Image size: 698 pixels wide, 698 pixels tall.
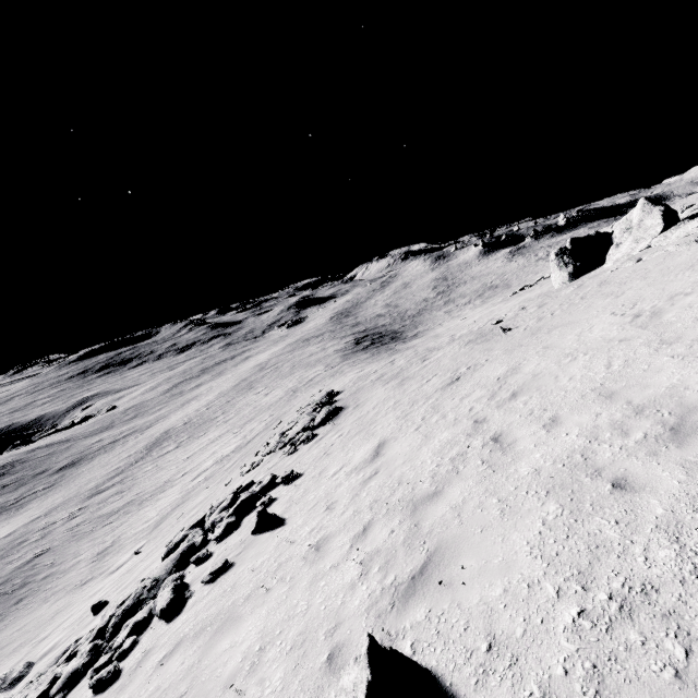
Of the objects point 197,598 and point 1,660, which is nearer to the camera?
point 197,598

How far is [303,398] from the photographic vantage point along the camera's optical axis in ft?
98.2

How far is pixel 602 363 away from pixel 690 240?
10874 millimetres

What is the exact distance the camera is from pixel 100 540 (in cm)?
2186

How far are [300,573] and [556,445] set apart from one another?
517cm

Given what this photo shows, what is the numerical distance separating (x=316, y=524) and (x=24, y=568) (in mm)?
25083

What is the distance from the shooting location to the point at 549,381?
28.7 ft

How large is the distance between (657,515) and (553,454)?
1962 millimetres

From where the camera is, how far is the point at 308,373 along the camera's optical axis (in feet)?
131

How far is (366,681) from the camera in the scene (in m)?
3.46

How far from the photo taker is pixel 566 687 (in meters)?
2.80

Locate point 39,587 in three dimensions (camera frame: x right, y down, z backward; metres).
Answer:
(-16.90, 13.03, -19.08)

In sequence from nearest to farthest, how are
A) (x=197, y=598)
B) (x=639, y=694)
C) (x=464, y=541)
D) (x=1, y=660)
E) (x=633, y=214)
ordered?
1. (x=639, y=694)
2. (x=464, y=541)
3. (x=197, y=598)
4. (x=1, y=660)
5. (x=633, y=214)

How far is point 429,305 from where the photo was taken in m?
74.9

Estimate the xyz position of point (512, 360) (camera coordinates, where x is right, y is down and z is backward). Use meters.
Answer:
(5.66, 0.40, -12.12)

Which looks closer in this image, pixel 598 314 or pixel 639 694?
pixel 639 694

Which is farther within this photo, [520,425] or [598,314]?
[598,314]

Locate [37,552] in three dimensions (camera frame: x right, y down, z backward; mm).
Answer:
(-20395, 13323, -22859)

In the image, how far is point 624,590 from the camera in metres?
3.25

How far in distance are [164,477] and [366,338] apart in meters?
33.4

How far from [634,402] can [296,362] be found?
46309 mm

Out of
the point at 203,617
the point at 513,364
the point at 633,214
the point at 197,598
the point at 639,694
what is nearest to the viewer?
the point at 639,694

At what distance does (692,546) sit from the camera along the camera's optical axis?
332 centimetres
